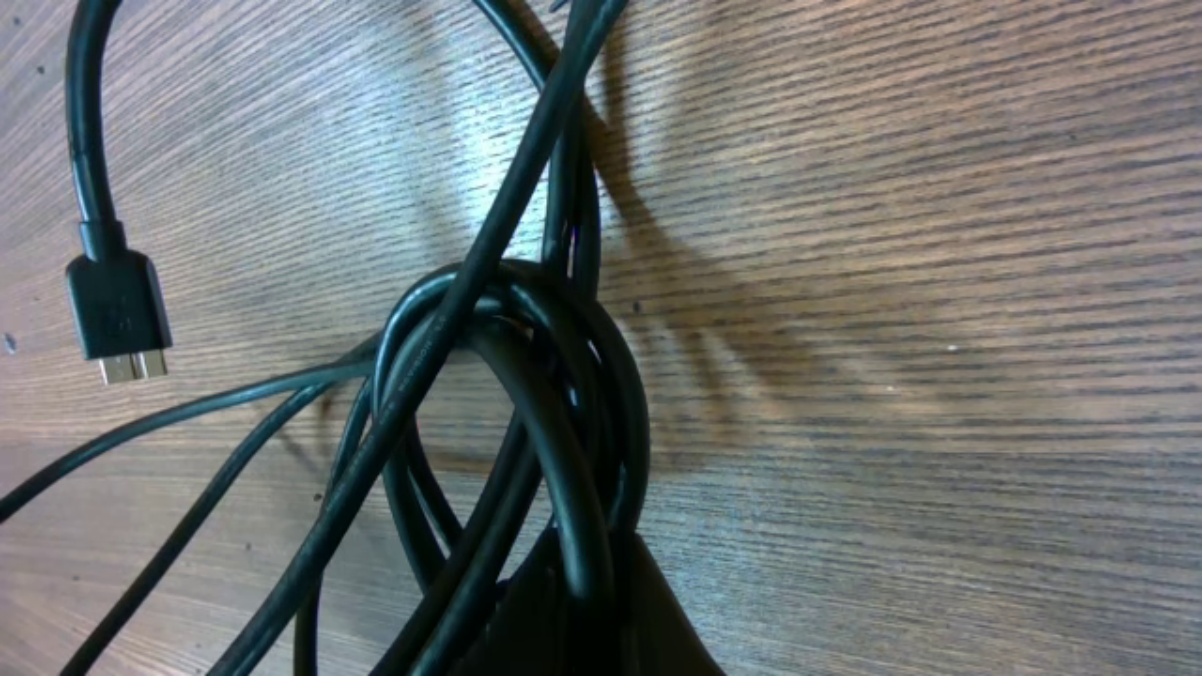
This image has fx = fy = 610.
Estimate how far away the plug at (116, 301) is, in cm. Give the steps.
Actual size ≈ 2.7 cm
Opposite edges: (108, 256), (132, 380)
Size in pixels = sqrt((132 - 108)^2 + (380 - 256)^2) = 126 px
Distance = focal length * actual size / size in pixels = 610 * 2.7 / 126 = 13.1 cm
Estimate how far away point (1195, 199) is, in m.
0.089
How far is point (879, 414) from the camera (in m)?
0.118
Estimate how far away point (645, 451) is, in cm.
10.9
